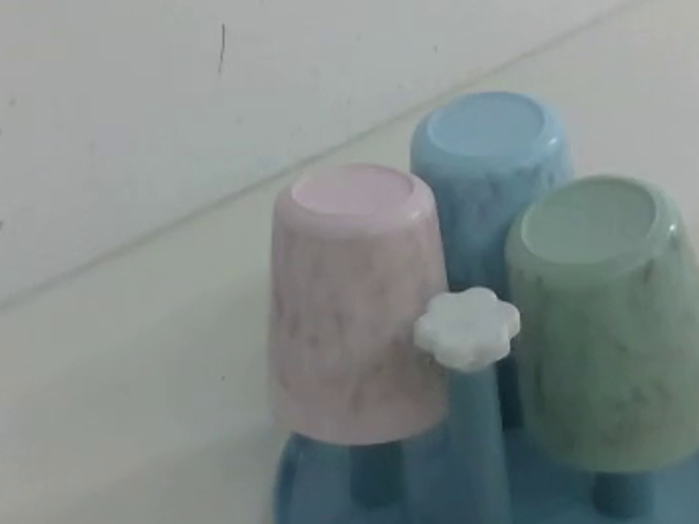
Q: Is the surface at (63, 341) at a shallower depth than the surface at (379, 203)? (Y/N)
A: N
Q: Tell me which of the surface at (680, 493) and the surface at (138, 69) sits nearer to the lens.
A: The surface at (680, 493) is nearer.
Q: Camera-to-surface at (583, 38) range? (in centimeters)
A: Its depth is about 77.5 cm.
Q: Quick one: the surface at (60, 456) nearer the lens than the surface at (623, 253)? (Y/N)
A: N
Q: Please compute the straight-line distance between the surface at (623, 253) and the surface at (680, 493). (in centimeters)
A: Close to 14.0 cm.
